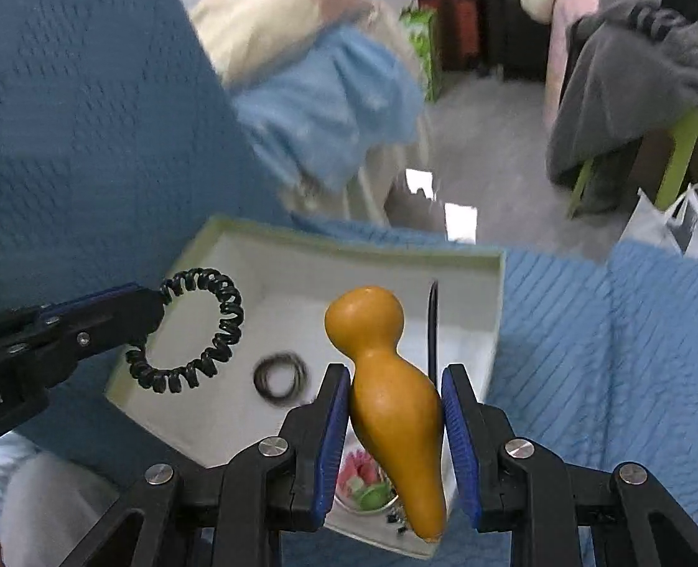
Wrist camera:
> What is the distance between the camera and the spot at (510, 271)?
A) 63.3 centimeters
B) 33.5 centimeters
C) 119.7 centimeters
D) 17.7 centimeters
B)
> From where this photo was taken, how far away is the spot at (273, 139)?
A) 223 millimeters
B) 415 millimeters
B)
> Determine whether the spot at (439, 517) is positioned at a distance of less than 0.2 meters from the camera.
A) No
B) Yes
B)
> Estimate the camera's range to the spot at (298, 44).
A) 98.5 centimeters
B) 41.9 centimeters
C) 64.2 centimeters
B)
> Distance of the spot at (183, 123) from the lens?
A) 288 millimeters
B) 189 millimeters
A)
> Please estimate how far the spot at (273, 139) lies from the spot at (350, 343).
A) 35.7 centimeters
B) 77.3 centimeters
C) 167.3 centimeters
A)
